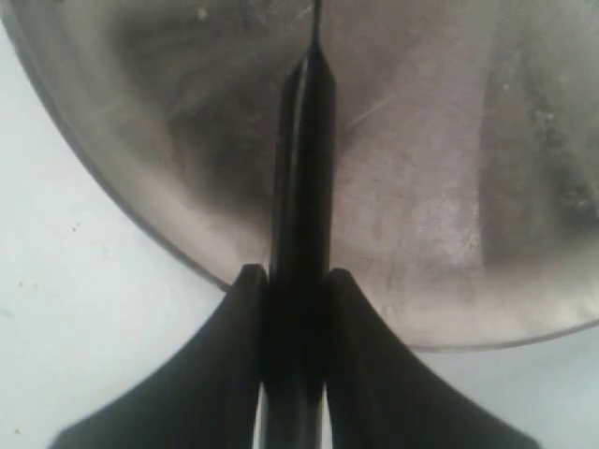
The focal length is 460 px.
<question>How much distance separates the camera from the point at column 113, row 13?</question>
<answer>Estimated at 12.2 cm.</answer>
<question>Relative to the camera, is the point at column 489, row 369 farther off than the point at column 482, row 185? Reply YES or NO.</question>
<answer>YES</answer>
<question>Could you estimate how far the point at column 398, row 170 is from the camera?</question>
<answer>Maybe 14.4 cm.</answer>
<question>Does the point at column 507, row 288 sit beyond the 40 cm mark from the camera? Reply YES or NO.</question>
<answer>NO</answer>
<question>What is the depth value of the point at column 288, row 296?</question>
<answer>Depth: 11.7 cm.</answer>
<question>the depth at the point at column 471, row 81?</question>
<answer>Estimated at 13.8 cm.</answer>
